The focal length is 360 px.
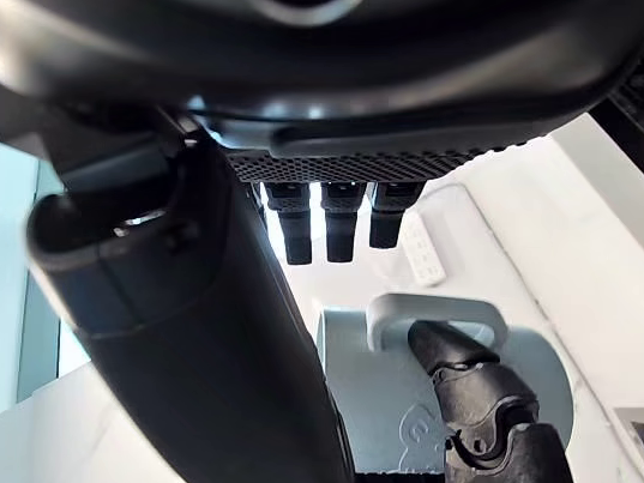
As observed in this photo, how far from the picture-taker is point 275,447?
0.072 metres

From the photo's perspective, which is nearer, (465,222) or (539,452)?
(539,452)

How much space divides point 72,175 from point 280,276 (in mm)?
39

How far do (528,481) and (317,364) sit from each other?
0.089m

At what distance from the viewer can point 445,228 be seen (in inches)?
32.48

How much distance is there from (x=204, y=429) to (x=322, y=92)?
2.38 inches

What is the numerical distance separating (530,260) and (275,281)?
29.02 inches

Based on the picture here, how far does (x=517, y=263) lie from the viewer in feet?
2.293

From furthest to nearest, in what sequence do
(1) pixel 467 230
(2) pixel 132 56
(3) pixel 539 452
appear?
(1) pixel 467 230
(3) pixel 539 452
(2) pixel 132 56

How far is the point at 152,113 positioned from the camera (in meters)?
0.050

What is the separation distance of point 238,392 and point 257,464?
0.064 ft

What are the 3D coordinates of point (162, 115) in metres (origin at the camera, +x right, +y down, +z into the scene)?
(-0.023, -0.018, 0.051)

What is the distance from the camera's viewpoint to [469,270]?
30.22 inches

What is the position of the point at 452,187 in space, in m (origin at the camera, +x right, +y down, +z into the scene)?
(0.304, -0.124, 0.851)

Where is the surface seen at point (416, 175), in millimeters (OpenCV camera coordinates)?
(24, -16, 91)

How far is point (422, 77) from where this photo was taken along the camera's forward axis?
0.153ft

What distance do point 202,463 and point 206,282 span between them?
0.038 m

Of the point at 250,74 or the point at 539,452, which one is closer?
the point at 250,74

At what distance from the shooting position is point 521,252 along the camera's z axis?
701 millimetres

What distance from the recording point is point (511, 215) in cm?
73.2

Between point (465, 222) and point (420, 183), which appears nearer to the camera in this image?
point (420, 183)

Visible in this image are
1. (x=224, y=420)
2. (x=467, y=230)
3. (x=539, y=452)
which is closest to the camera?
(x=224, y=420)

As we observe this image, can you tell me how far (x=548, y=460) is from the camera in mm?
115
